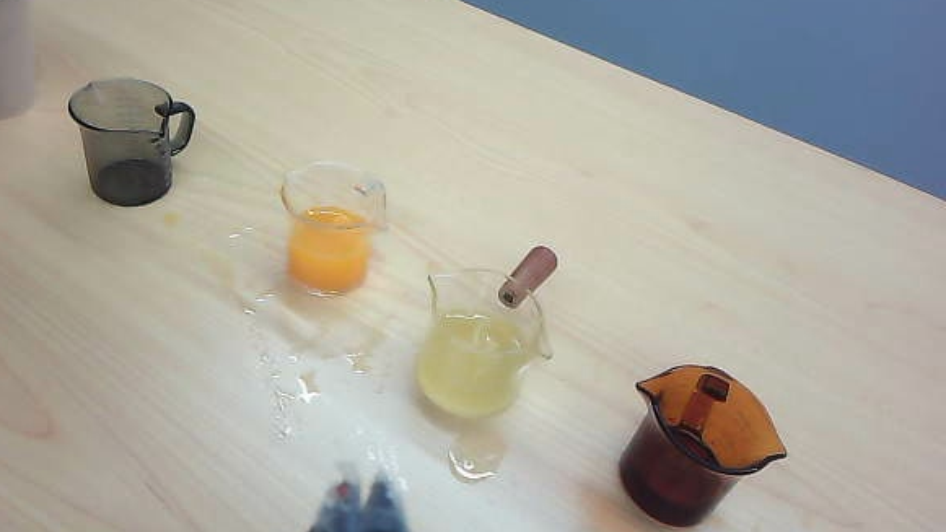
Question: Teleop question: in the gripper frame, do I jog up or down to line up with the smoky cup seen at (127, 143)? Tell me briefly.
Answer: Shift down.

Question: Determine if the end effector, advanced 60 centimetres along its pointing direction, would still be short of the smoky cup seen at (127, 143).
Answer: no

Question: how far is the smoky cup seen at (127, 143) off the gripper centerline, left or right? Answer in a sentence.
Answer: Compared with the fingertips, the smoky cup seen at (127, 143) sits off to the side by 0.183 metres to the left.

